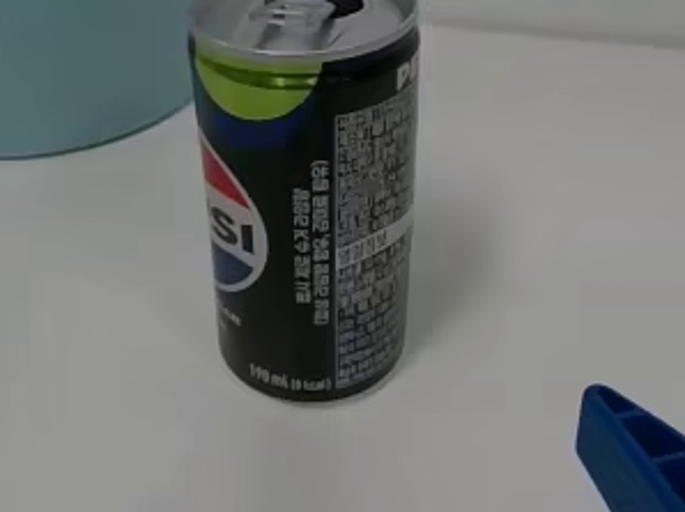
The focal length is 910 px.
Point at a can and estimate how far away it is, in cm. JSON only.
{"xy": [304, 184], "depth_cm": 19.8}
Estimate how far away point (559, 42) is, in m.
0.409
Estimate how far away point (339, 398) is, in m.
0.238
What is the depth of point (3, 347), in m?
0.262
